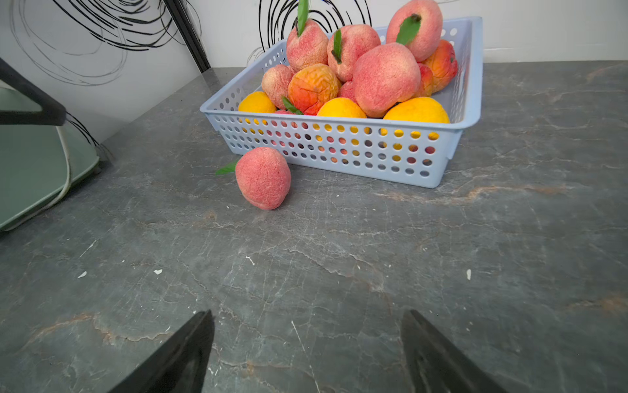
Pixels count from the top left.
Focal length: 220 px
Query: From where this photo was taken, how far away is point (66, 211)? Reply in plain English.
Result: Point (66, 211) appears at a camera distance of 38.8 cm.
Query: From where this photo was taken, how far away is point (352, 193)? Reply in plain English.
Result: Point (352, 193) appears at a camera distance of 26.8 cm.
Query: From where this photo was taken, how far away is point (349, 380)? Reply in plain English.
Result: Point (349, 380) appears at a camera distance of 16.0 cm.
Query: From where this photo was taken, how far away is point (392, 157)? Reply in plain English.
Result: Point (392, 157) appears at a camera distance of 23.4 cm.
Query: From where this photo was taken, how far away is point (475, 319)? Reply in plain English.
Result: Point (475, 319) appears at a camera distance of 16.6 cm.
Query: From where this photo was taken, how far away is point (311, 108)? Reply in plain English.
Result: Point (311, 108) appears at a camera distance of 29.4 cm.
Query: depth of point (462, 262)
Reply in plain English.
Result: The estimated depth of point (462, 262) from the camera is 19.2 cm.
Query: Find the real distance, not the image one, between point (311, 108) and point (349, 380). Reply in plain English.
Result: The segment joining point (311, 108) and point (349, 380) has a length of 27.1 cm.
